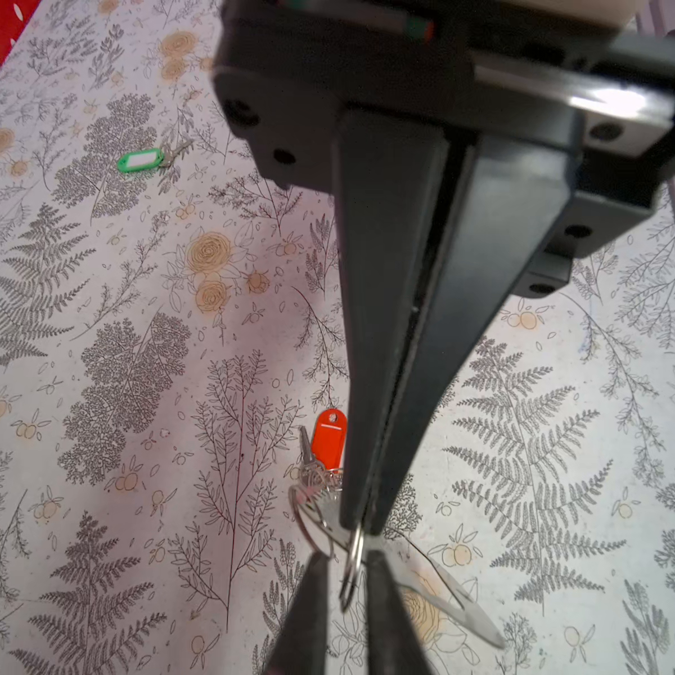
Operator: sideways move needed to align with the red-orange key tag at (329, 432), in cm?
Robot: left: 1.1 cm
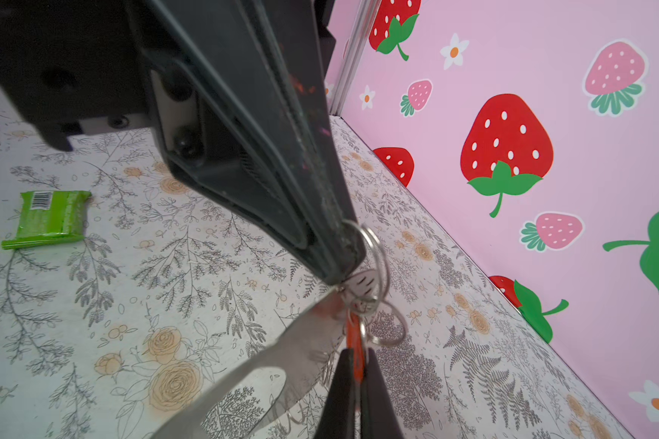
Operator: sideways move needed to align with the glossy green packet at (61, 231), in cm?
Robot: left: 30.6 cm
